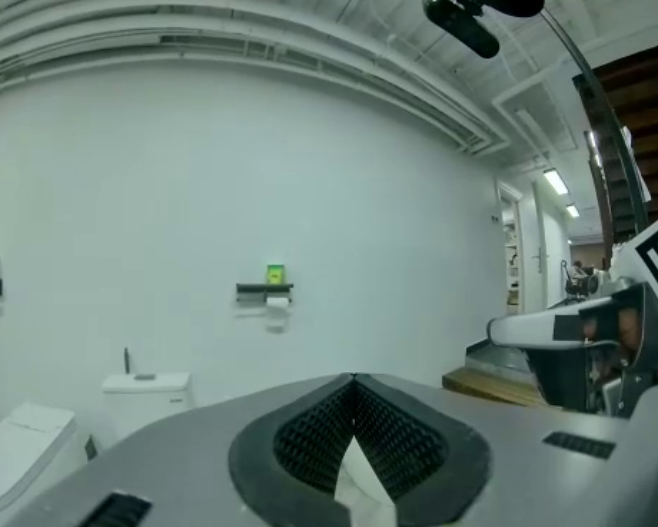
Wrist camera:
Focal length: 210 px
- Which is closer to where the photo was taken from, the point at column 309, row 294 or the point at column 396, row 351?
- the point at column 309, row 294
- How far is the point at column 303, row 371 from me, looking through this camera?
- 1.22 m
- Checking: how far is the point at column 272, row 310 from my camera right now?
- 1.18 m
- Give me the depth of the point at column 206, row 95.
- 1.09 m
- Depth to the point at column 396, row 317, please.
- 1.50 m
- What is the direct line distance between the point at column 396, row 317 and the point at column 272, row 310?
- 0.88 m
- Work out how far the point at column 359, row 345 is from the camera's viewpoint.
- 1.37 m
